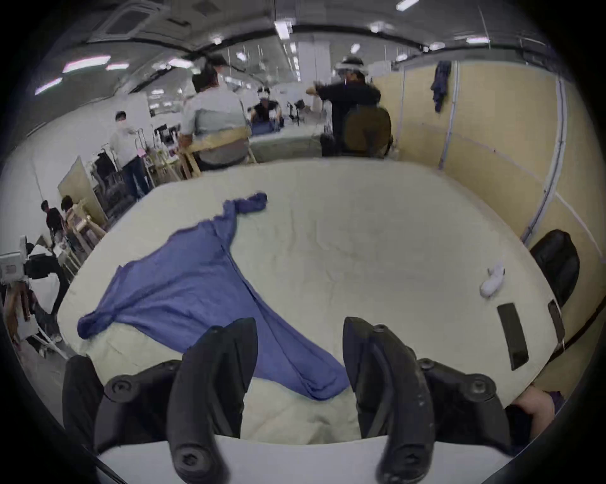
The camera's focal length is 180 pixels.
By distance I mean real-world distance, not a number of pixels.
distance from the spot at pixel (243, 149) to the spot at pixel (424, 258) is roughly 1.323m
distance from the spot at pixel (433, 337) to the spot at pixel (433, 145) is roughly 1.769m
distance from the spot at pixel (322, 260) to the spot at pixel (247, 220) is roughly 0.278m
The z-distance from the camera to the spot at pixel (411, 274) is 0.333m.
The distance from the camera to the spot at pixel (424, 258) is 0.359m.
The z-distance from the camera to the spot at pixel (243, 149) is 1.177m.
